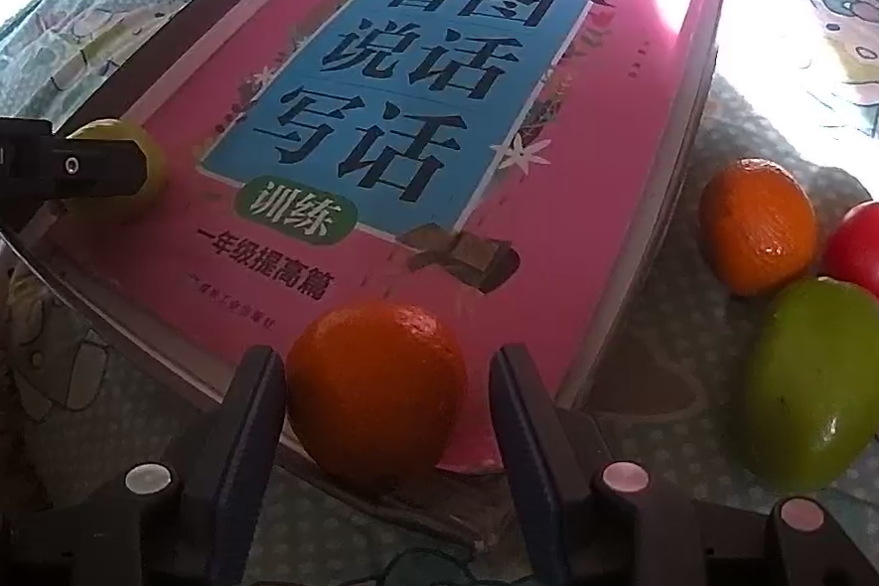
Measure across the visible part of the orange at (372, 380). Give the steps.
Physical size ≈ 3.9 cm
Endpoints: (342, 307), (413, 478)
Apparent size = sqrt((413 - 342)^2 + (478 - 307)^2) = 185 px
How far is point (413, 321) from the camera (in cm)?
12.7
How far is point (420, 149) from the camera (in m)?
0.21
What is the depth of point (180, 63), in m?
0.27
